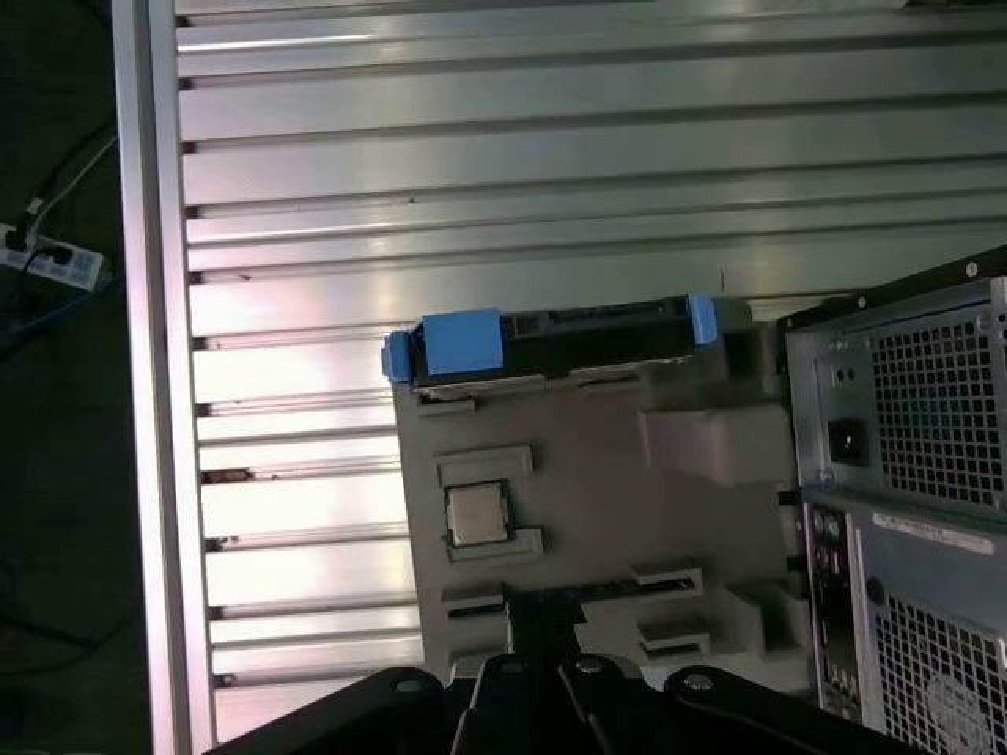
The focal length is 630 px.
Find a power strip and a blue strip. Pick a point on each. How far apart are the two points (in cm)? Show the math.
Power strip: at (82, 271), depth ≈ 117.9 cm
Blue strip: at (700, 307), depth ≈ 21.2 cm
Gap across the image ≈ 88.5 cm
Depth gap = 117.9 - 21.2 = 96.7 cm
Straight-line distance = √(gap across the image² + depth gap²) = √(88.5² + 96.7²) = 131.1 cm
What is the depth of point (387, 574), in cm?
36.8
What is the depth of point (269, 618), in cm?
36.5
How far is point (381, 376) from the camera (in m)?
0.37
